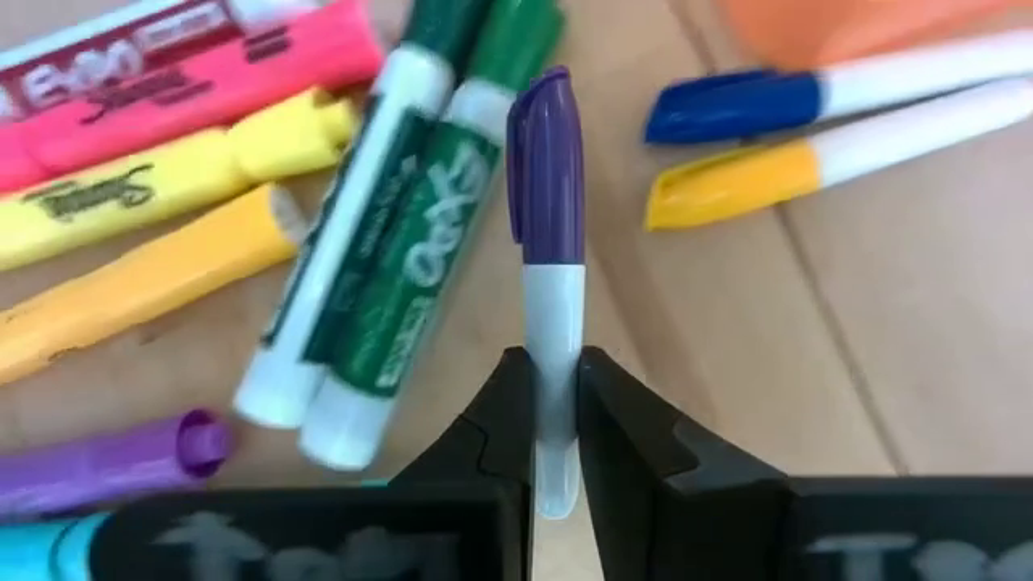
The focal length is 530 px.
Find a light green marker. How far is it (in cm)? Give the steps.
Position in the image: (381, 333)
Edges: (399, 215), (461, 242)
Size in pixels = sqrt((461 - 399)^2 + (242 - 215)^2) = 68 px
Actual size: about 1.5 cm
Depth = focal length * actual size / size in pixels = 530 * 1.5 / 68 = 11.7 cm
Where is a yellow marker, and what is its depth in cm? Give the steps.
Position in the image: (120, 196)
Edges: (162, 145), (184, 211)
Size in pixels = sqrt((184 - 162)^2 + (211 - 145)^2) = 70 px
Actual size: about 1.6 cm
Depth = focal length * actual size / size in pixels = 530 * 1.6 / 70 = 12.1 cm
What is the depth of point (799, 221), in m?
0.123
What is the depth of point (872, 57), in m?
0.116
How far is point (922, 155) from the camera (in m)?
0.120
